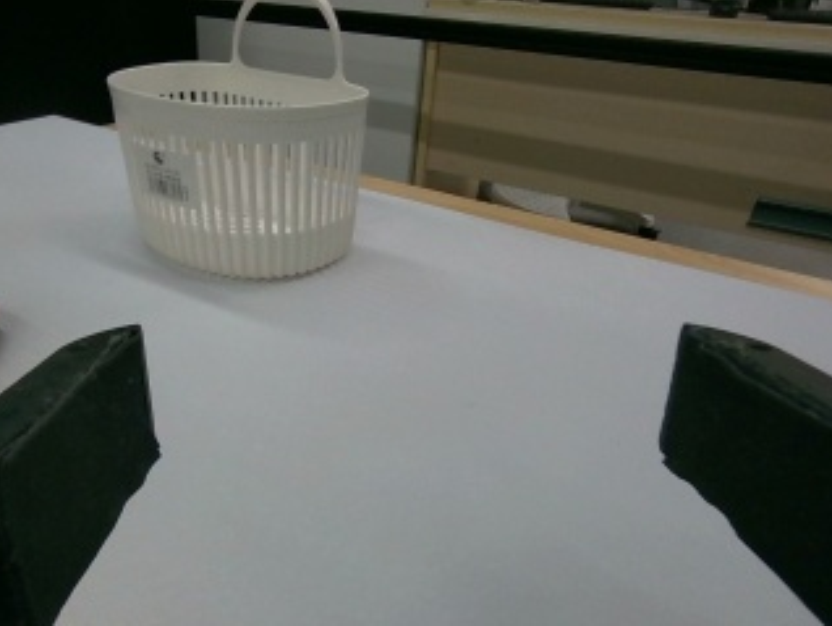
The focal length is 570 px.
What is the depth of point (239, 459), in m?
0.214
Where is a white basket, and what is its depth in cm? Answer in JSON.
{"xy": [242, 134], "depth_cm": 28.5}
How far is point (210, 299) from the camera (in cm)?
31.5
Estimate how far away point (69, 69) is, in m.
1.462
